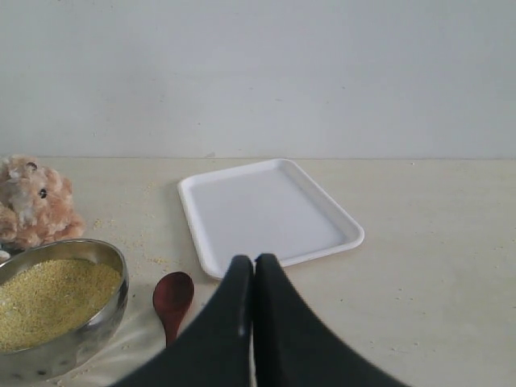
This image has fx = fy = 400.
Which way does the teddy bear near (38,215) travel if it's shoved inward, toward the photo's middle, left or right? Right
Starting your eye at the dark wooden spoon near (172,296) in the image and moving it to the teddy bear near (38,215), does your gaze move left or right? Left
